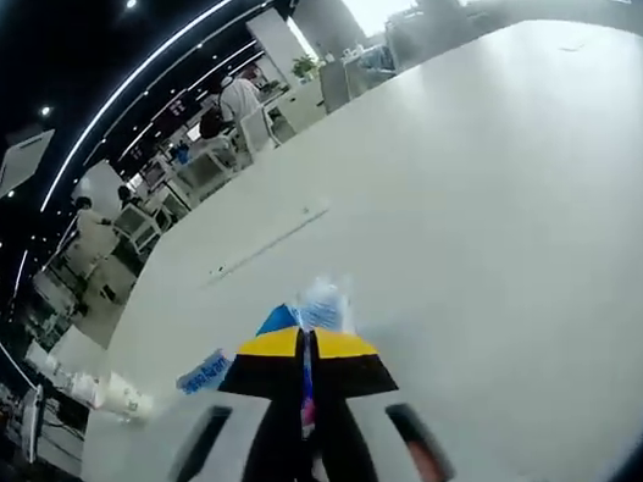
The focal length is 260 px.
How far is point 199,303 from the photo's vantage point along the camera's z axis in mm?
437

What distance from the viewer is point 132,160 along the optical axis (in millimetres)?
2761

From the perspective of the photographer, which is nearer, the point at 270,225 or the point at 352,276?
the point at 352,276

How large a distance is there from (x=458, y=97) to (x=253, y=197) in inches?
23.05

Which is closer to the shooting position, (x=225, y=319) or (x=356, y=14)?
(x=225, y=319)

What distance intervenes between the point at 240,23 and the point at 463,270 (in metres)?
6.099

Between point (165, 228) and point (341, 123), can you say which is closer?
point (341, 123)

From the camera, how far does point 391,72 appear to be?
172.0cm

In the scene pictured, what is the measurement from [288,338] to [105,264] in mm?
4846

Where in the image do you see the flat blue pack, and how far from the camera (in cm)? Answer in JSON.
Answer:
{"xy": [205, 372], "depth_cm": 27.2}

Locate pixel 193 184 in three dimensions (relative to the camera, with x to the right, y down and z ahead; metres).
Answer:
(-1.233, -0.527, 2.234)

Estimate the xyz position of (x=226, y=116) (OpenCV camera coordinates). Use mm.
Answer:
(-914, -1192, 2165)

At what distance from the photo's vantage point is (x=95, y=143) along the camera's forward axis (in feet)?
10.948

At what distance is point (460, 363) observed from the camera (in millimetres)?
164

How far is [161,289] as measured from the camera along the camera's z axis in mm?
596

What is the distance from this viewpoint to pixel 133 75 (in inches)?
103.40

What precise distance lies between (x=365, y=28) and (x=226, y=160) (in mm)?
2996

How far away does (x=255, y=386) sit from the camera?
0.240 feet
